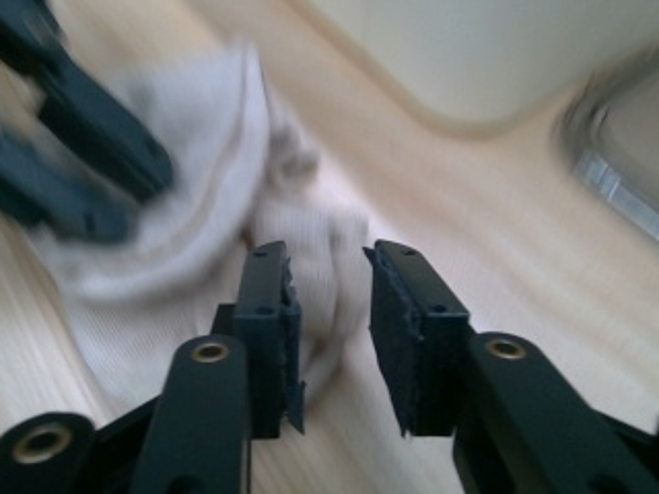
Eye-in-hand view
Which is the more distant of point x=196, y=309 and point x=575, y=346? Answer in a sentence.
Comparing how far point x=196, y=309 and point x=575, y=346 are from the camera, the farther is point x=575, y=346.
I'd like the distance from the camera to point x=139, y=340. Tell me briefly.
The distance between the lens and point x=139, y=340 is 10.8 cm.
Taking 5 cm as the threshold, is point x=223, y=196 beyond it from the camera?
Yes
Is the camera more than 7 cm away from point x=116, y=210?
Yes
Work out how far point x=21, y=25 is from the camera's viewpoint. Answer in a sentence.
In this image, the depth of point x=21, y=25 is roughly 10.6 cm.
Let me know the depth of point x=106, y=297. Answer in a sentence.
The distance from the camera to point x=106, y=297 comes out to 11.3 cm.
Find the real distance, not the image one, between point x=223, y=196 and point x=139, y=340. Tell me briefly.
Point x=223, y=196 and point x=139, y=340 are 4.2 cm apart.
